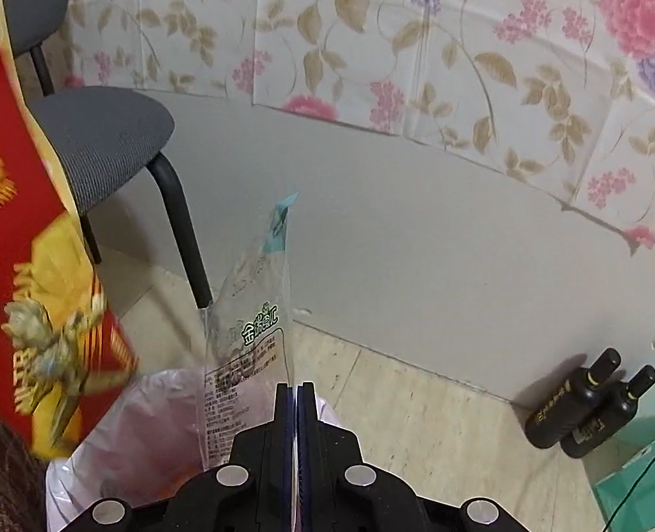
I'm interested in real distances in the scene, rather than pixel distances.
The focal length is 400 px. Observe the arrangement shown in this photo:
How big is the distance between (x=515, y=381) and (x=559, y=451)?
0.181 metres

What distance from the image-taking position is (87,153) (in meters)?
0.254

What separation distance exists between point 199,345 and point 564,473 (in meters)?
0.747

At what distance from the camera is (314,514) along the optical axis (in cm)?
6.6

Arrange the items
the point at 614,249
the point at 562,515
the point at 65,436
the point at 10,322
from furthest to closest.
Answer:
the point at 562,515
the point at 614,249
the point at 65,436
the point at 10,322

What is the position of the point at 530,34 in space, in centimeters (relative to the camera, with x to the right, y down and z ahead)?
(23.4, -26.4, 34.7)

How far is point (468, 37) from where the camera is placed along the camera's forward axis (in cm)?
37.9

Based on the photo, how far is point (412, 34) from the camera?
15.75 inches

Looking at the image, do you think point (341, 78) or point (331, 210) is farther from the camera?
point (331, 210)

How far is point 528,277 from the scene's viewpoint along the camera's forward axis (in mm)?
526

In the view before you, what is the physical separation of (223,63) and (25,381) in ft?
1.653

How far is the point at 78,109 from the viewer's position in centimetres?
32.6

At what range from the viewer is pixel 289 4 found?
42.1 cm

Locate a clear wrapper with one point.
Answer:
(245,350)

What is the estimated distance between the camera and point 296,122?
523 mm

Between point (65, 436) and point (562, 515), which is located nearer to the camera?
point (65, 436)

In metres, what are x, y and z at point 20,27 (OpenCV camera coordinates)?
(-0.419, -0.358, 0.353)
